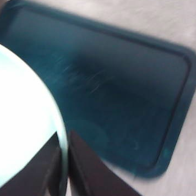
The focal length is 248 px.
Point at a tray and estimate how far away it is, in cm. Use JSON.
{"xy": [103, 86], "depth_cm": 30.1}
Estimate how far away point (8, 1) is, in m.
0.351
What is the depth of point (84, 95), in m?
0.303
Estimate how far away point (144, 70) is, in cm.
29.6
